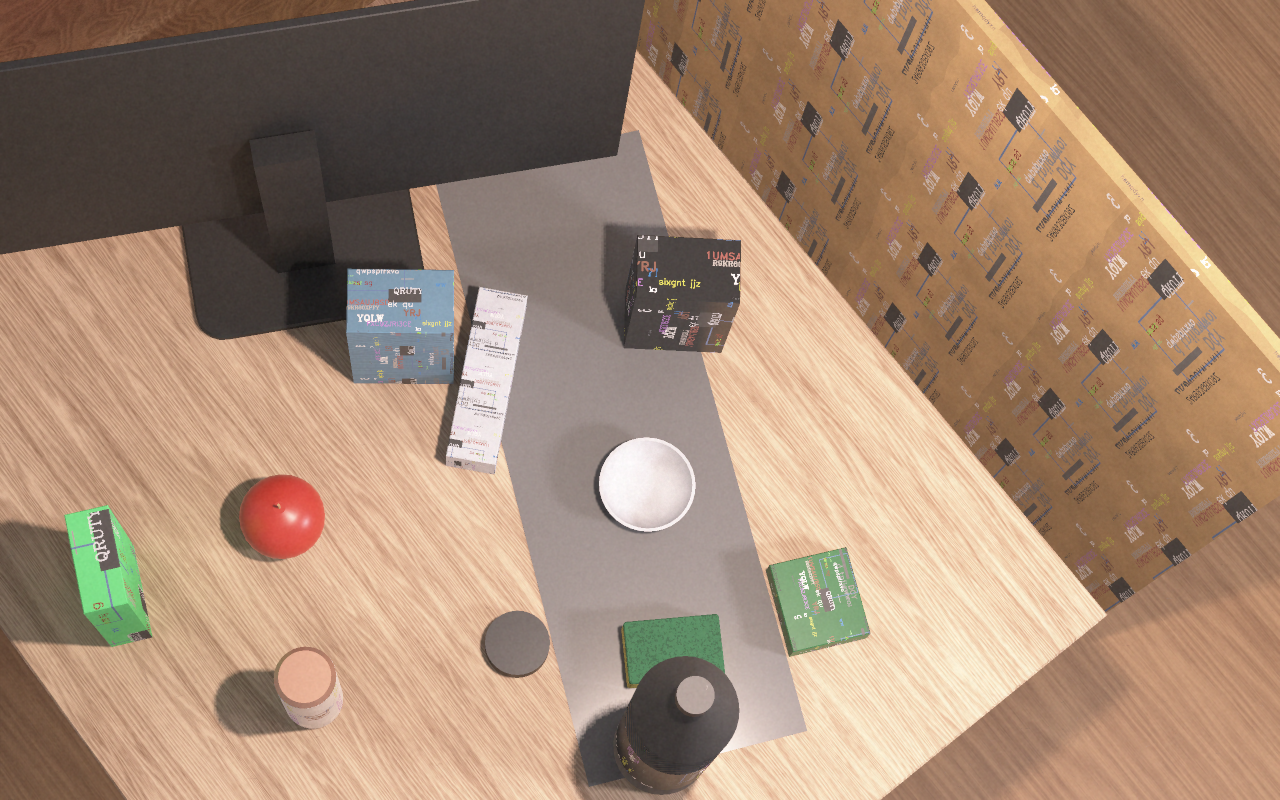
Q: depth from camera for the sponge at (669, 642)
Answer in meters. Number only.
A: 2.08
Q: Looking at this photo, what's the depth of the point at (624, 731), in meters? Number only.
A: 1.94
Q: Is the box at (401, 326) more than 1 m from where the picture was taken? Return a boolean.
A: True
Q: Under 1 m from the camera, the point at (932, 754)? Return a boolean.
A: False
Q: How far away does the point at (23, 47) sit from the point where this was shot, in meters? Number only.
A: 2.14
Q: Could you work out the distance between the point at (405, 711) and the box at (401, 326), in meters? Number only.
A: 0.35
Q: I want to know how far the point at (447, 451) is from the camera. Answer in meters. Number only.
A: 2.10
